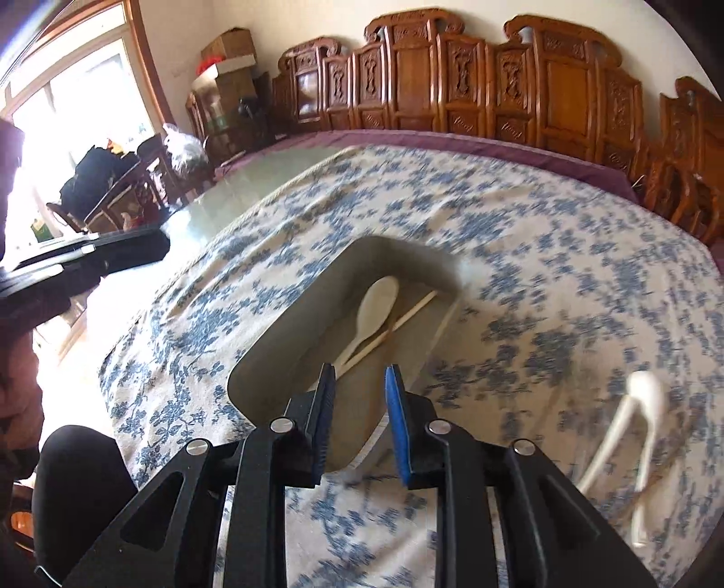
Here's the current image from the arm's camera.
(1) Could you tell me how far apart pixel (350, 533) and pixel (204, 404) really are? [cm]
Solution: Approximately 18.7 cm
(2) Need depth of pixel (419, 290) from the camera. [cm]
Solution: Approximately 28.3 cm
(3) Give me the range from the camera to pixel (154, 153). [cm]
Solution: Approximately 85.0 cm
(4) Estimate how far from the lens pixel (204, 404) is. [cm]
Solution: Approximately 23.9 cm
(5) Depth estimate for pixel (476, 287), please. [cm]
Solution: Approximately 27.9 cm
